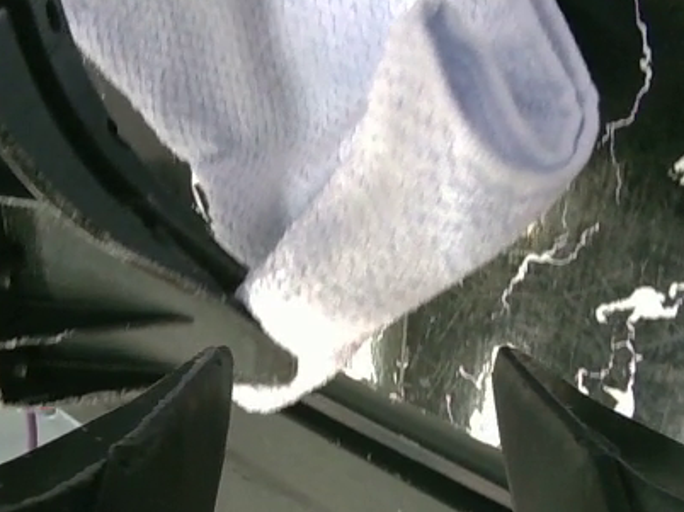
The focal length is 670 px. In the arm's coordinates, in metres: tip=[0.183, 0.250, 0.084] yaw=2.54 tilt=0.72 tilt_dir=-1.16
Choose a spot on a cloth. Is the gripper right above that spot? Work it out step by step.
Cloth: at (330, 33)
Where the gripper would land: (511, 243)
Error right in the image ≈ -0.055 m
Error up in the image ≈ 0.058 m
Image right, in the arm's axes = (cos(yaw), sin(yaw)) = (cos(2.54), sin(2.54)) = (-0.824, 0.566)
Image up, in the arm's axes = (-sin(yaw), cos(yaw)) = (-0.566, -0.824)
Move = error right × image right + error up × image up = -0.055 × (-0.824, 0.566) + 0.058 × (-0.566, -0.824) = (0.012, -0.079) m
Target = tip + move = (0.183, 0.250) + (0.012, -0.079) = (0.195, 0.171) m
Length of the move = √(0.012² + (-0.079)²) = 0.080 m
Lined up (within 0.02 m)? 0.080 ≥ 0.02, so no
